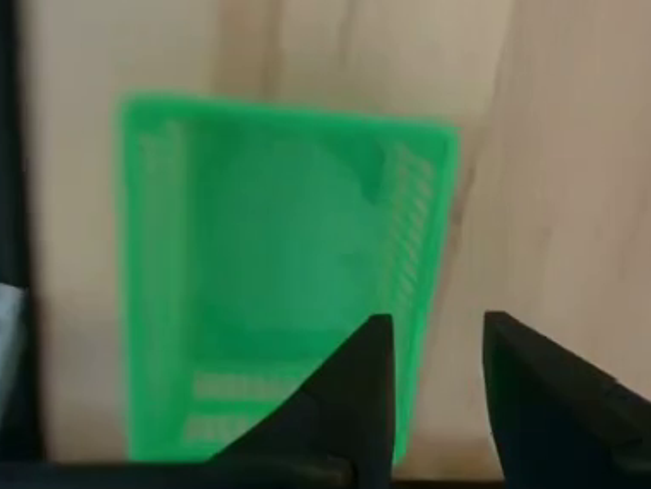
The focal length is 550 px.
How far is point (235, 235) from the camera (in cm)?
25.3
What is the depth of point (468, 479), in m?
0.326
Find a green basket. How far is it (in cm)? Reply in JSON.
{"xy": [271, 265], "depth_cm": 26.1}
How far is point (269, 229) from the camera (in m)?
0.254
